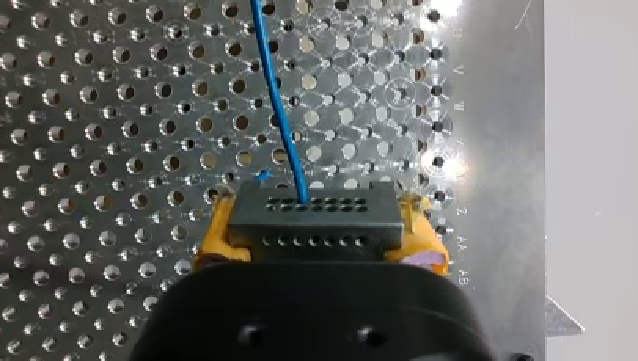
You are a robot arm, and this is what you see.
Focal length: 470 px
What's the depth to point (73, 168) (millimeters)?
275 millimetres
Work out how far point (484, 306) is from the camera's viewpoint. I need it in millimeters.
292 millimetres
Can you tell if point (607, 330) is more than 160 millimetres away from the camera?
yes
